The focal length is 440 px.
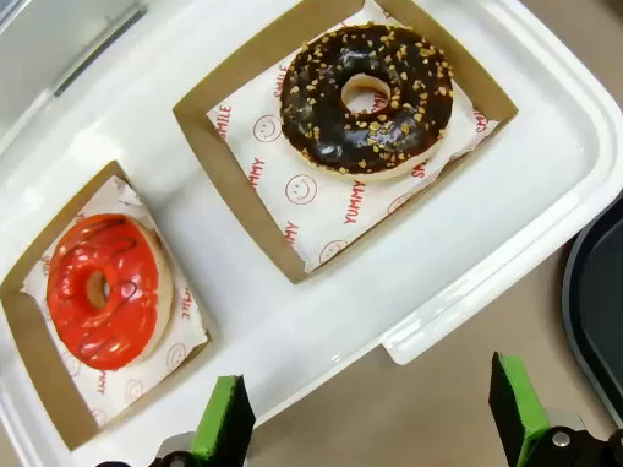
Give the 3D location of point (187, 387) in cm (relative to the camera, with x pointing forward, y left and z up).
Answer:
(25.4, 7.7, -9.4)

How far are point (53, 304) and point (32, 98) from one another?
0.173 metres

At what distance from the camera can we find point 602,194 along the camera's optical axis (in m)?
0.192

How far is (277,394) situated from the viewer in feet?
0.776

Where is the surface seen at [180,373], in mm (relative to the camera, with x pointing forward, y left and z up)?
(255, 82, -85)

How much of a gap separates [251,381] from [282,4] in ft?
0.808

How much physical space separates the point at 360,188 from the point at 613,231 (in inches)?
5.83

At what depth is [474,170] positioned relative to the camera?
23.0 centimetres

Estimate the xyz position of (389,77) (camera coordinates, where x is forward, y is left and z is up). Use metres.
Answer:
(0.218, -0.040, 0.081)

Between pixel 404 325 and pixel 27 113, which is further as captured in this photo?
pixel 27 113

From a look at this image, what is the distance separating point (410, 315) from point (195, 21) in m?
0.253

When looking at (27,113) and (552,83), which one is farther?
(27,113)

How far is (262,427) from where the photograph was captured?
244mm

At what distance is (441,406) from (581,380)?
0.271 feet

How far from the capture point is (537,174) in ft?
0.721

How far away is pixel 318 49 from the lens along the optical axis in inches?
8.81

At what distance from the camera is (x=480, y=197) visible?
0.227 m

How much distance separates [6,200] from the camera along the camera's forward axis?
0.318 metres

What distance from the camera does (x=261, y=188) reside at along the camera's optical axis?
0.257 metres

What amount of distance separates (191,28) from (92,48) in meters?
0.081

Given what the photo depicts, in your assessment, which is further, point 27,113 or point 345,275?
point 27,113
